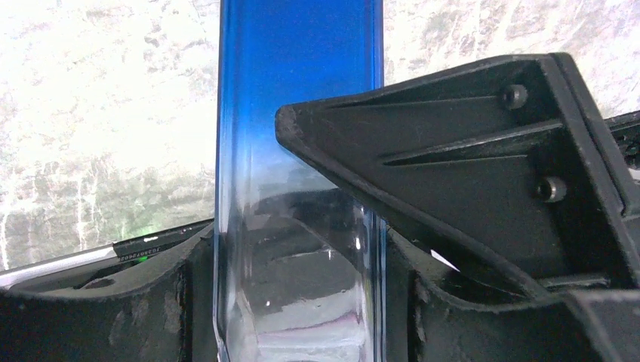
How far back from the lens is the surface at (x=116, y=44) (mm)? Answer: 203
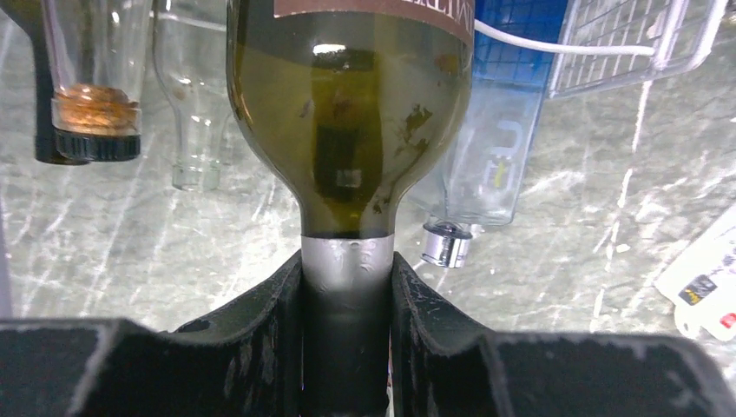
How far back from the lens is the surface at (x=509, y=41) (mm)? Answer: 174
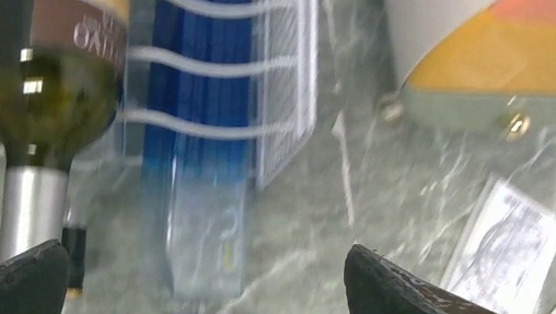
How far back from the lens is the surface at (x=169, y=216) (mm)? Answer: 288
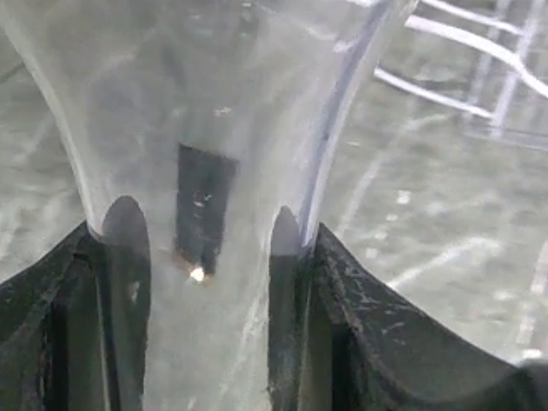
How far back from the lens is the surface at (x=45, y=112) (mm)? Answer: 273
